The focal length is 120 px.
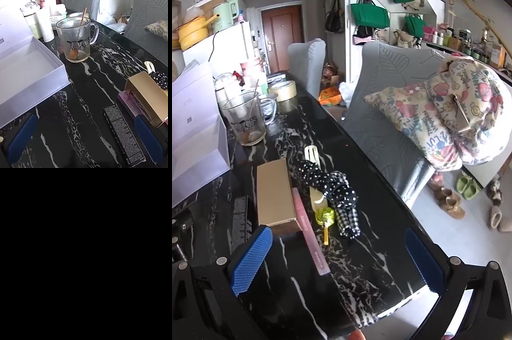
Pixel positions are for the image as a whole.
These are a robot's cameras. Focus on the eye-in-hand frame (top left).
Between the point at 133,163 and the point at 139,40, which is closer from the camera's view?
the point at 133,163

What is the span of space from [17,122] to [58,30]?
0.230 m

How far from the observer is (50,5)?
1.485 feet

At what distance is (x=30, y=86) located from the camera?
21.2 centimetres

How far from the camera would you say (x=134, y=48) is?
13.89 inches

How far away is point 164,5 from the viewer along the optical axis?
350 millimetres

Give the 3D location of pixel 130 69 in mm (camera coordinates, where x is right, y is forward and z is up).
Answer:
(121, 291, 37)

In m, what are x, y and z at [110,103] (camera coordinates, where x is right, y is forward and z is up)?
(0.055, 0.235, -0.040)

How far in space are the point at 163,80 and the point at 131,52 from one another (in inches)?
6.52

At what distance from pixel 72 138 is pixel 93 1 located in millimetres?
637

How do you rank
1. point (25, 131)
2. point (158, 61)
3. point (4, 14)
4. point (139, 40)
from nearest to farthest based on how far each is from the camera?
point (25, 131)
point (158, 61)
point (4, 14)
point (139, 40)

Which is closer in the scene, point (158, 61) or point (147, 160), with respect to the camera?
point (147, 160)

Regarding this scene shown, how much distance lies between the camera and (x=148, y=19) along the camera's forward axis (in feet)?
1.416

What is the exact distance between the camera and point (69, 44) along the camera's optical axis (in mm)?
273

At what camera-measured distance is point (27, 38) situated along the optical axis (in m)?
0.348

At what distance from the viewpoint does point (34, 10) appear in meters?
0.358

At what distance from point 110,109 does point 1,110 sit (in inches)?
8.43
